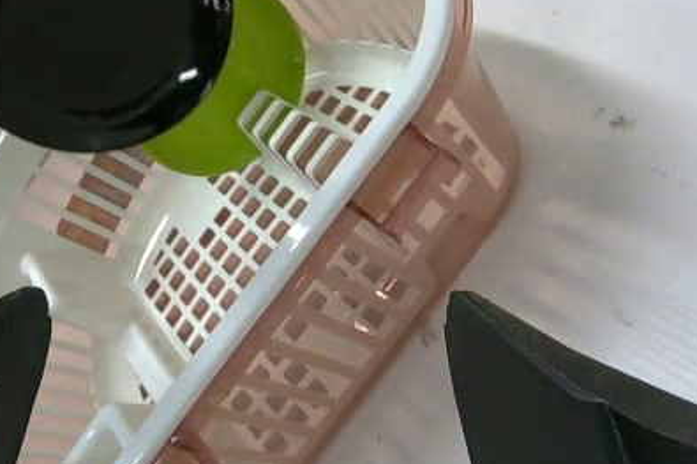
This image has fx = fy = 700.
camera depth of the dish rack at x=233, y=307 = 31.1 cm.
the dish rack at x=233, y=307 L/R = Left.
